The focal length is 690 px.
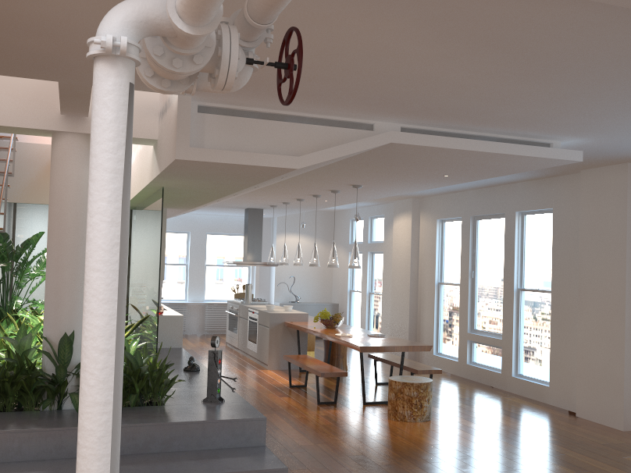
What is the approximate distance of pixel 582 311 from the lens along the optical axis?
7.52 metres

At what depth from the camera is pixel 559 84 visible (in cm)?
413

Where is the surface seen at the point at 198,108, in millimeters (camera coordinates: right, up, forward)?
(-833, 911, 4962)

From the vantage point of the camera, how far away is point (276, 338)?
1017 cm

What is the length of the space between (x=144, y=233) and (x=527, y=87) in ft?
16.8

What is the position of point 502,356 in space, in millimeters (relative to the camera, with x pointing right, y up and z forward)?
(2463, -1578, 9071)

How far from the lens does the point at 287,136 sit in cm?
513

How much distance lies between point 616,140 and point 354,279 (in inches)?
346

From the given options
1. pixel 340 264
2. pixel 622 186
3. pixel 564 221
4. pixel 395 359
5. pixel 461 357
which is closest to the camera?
pixel 622 186

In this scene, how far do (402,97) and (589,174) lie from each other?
3794 mm

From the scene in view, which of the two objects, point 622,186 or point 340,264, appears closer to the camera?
point 622,186

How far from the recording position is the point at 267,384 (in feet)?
29.3

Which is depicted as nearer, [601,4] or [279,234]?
[601,4]

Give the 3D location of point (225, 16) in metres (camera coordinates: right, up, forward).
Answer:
(-0.41, 1.01, 3.17)

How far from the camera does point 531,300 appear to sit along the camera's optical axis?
8.68 m

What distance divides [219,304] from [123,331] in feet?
43.0

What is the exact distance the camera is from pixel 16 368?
5.56m

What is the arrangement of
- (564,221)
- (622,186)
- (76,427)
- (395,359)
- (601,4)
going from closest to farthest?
(601,4), (76,427), (622,186), (564,221), (395,359)

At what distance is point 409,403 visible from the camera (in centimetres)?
702

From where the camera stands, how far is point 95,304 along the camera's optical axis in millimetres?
1777

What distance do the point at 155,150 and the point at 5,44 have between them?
2.26m

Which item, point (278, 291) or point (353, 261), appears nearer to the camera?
point (353, 261)

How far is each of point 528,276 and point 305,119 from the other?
15.6 feet
